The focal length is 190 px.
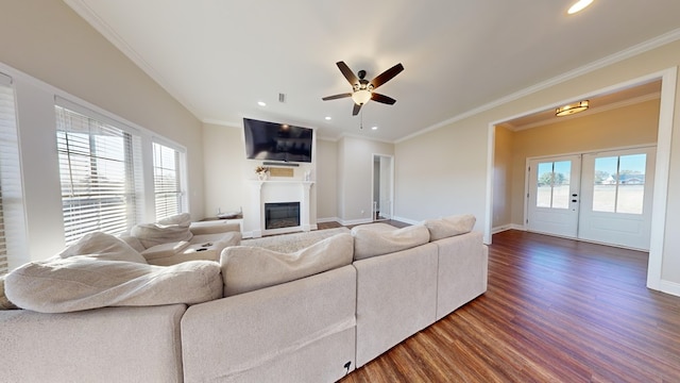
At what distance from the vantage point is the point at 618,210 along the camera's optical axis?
348cm

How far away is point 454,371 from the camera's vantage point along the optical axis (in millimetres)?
1226

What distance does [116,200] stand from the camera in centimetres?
195

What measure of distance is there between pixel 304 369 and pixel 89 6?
3215mm

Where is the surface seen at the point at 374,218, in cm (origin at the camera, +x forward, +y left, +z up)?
(583, -108, -84)

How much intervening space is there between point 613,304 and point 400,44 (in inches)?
134

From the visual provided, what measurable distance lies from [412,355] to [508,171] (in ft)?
17.3

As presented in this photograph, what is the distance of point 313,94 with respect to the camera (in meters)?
3.05

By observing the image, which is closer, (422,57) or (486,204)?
(422,57)

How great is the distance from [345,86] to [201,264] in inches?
112

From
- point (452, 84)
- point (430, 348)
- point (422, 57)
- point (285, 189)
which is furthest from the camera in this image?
point (285, 189)

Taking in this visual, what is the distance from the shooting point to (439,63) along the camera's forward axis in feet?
7.57

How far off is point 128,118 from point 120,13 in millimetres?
950

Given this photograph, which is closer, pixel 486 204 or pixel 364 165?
pixel 486 204

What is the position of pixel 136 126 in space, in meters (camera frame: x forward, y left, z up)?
(2.14, 2.33, 0.75)

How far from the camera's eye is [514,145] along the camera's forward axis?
4758mm

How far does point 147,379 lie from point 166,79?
11.1 ft

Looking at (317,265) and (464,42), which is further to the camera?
(464,42)

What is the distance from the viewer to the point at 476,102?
3.39 m

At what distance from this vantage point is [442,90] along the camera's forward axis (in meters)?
2.97

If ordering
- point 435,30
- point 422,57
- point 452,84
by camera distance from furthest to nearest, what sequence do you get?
point 452,84 → point 422,57 → point 435,30

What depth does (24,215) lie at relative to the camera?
122 cm

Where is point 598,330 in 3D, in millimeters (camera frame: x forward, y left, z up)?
(1539, -2129, -1141)
